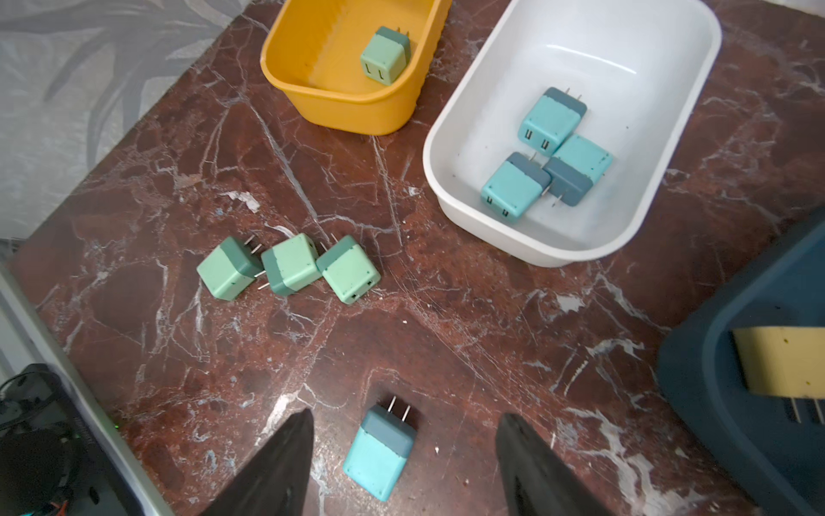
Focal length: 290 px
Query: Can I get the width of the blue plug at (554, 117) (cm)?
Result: About 4.1 centimetres across.
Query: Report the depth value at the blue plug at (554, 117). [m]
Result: Around 0.264 metres.
